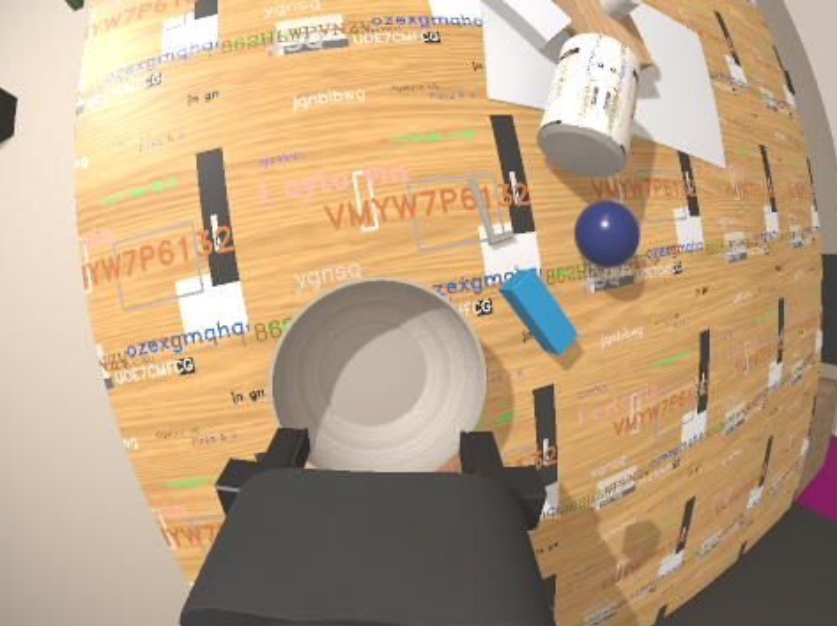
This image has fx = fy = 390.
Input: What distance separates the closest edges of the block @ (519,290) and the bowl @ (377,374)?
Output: 4.8 cm
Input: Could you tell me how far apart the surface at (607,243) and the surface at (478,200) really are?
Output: 10.5 cm
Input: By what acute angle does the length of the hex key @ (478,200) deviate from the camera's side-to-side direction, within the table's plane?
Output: 70°
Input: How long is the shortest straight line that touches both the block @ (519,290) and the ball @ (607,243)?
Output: 4.6 cm
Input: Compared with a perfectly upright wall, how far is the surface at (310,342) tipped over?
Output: 54°
